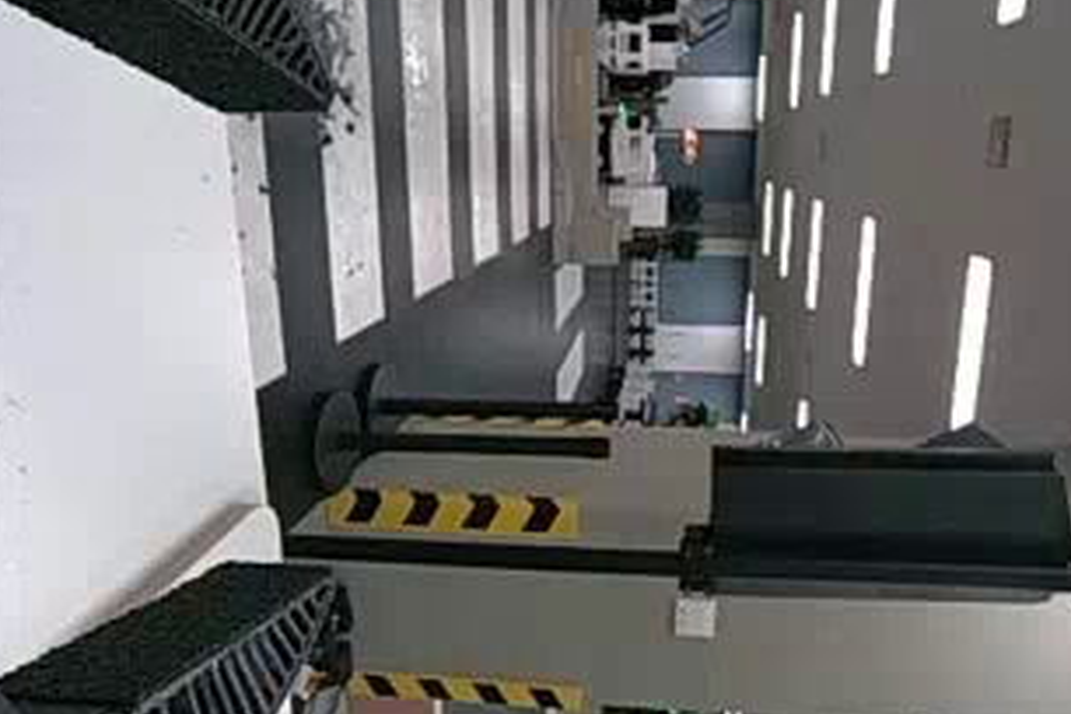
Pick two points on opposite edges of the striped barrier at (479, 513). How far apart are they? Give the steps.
Actual span: about 79.1 cm
Opposite edges: (327, 507), (575, 518)
Span in pixels = sqrt((575 - 327)^2 + (518 - 507)^2) = 248 px
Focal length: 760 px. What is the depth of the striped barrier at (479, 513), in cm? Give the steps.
Distance from the camera = focal length * actual span / span in pixels = 760 * 79.1 / 248 = 242.4 cm
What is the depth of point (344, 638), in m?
2.454
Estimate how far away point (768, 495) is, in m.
1.577
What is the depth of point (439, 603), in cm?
242.8
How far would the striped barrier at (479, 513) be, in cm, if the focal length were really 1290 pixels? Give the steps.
Distance from the camera = focal length * actual span / span in pixels = 1290 * 79.1 / 248 = 411.4 cm
